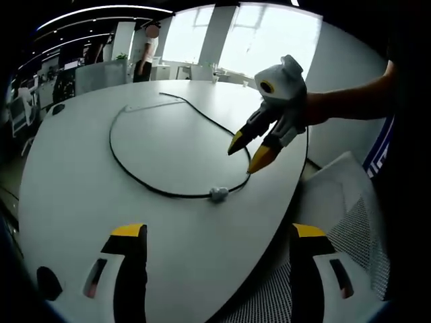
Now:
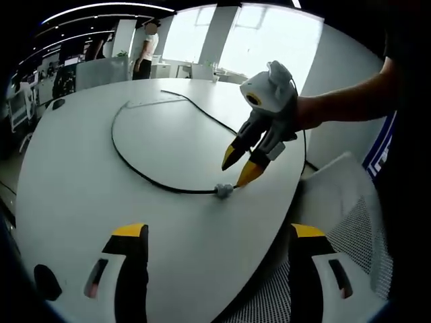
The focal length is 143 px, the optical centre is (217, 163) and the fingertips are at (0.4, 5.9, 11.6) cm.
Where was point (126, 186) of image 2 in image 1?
[123, 191]
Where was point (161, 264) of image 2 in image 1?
[160, 266]
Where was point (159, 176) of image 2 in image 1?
[154, 181]
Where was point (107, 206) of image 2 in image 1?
[105, 210]
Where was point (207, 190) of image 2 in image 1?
[202, 195]
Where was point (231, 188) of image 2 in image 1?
[226, 192]
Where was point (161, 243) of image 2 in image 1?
[160, 246]
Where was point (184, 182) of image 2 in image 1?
[179, 187]
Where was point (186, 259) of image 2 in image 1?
[182, 261]
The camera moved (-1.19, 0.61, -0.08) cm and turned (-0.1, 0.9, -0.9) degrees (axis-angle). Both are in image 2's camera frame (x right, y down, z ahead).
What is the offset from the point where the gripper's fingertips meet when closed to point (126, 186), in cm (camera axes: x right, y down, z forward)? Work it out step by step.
Same point in image 1: (123, 191)
Lens distortion: too large to triangulate
Estimated depth ≈ 20.1 cm
Right of the camera ≈ -15.3 cm
Down from the camera ≈ 3.9 cm
Offset = (right, down, depth) − fingertips = (-15.3, 3.9, 20.1) − (0.4, 5.9, 11.6) = (-15.7, -2.0, 8.5) cm
Would the fingertips close on that exact spot? no
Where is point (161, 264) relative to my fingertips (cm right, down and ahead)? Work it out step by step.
Same point in image 1: (160, 266)
Lens distortion: too large to triangulate
Estimated depth ≈ 13.3 cm
Right of the camera ≈ -6.9 cm
Down from the camera ≈ 12.6 cm
Offset = (right, down, depth) − fingertips = (-6.9, 12.6, 13.3) − (0.4, 5.9, 11.6) = (-7.3, 6.7, 1.7) cm
Would the fingertips close on that exact spot? no
